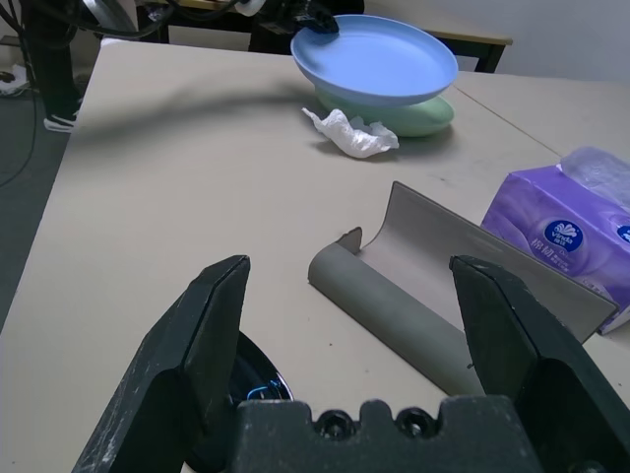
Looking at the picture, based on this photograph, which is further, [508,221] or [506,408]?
[508,221]

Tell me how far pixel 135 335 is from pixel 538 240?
287 millimetres

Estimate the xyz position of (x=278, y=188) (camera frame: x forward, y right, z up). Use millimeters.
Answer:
(350, -29, 43)

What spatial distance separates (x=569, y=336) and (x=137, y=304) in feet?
0.696

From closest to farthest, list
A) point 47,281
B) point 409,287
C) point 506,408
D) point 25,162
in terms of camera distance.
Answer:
point 506,408
point 47,281
point 409,287
point 25,162

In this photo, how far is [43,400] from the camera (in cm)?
17.6

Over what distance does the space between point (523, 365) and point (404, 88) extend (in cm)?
42.9

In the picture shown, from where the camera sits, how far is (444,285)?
0.933ft

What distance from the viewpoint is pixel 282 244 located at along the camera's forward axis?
0.290 m

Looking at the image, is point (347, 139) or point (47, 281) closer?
point (47, 281)

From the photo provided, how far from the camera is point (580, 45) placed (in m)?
1.366

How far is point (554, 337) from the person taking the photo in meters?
0.081

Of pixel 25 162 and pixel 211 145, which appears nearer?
pixel 211 145

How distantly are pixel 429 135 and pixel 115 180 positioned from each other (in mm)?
387

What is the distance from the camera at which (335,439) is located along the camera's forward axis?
6.1 centimetres

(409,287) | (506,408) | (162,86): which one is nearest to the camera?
(506,408)

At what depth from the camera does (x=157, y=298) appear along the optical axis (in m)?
0.232

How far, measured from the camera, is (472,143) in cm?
52.6

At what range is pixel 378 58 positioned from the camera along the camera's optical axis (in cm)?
49.0

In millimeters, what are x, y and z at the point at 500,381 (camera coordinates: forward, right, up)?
(91, 44, -34)

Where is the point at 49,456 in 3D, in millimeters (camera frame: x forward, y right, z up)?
(160, -108, -91)

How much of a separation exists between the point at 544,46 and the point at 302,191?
1.592 metres

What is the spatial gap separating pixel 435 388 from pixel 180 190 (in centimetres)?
23.9
